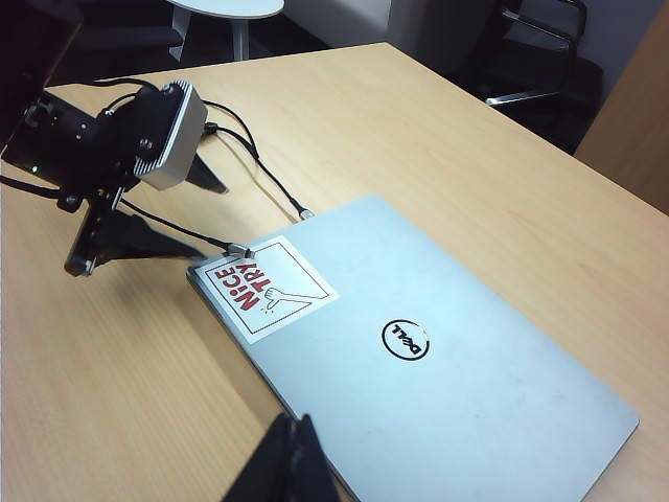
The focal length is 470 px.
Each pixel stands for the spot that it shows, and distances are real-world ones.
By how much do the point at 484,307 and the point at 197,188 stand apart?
32.2 centimetres

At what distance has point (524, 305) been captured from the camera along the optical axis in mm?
479

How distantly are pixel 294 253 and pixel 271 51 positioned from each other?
2.31 metres

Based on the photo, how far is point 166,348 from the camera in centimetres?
37.2

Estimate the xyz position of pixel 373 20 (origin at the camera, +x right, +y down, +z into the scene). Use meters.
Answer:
(0.144, -0.990, 2.064)

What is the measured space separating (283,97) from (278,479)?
0.68 meters

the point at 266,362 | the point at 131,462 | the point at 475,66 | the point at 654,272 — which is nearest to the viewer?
the point at 131,462

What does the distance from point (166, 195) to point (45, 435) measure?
0.852 ft

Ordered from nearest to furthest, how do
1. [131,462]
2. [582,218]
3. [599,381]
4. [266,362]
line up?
[131,462] < [266,362] < [599,381] < [582,218]

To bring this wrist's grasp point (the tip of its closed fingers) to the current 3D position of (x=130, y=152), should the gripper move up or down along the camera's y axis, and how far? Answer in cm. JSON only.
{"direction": "up", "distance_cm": 9.7}

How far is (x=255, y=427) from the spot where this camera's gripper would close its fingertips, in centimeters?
26.5

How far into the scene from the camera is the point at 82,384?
34.0cm

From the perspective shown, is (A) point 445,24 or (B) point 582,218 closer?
(B) point 582,218

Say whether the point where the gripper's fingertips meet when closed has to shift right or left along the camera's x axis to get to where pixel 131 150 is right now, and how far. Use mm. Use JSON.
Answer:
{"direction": "left", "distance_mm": 120}

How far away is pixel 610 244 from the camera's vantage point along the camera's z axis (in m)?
0.58

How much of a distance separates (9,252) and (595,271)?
589 mm

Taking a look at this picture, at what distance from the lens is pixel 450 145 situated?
690 millimetres

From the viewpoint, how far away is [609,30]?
2073mm

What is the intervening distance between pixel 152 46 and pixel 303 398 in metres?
1.11

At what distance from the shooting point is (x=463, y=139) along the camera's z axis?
0.71 meters

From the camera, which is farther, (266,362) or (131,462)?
(266,362)

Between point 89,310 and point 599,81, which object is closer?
point 89,310

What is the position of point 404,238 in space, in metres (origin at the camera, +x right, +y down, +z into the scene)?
(0.065, -0.011, 0.485)

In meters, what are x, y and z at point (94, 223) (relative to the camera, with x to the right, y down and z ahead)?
(-0.170, -0.018, 0.331)

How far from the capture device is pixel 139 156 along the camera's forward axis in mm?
292

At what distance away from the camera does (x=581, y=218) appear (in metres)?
0.61

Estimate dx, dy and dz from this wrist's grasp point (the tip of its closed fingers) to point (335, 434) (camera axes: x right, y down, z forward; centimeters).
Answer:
(0.5, 9.0, 23.1)
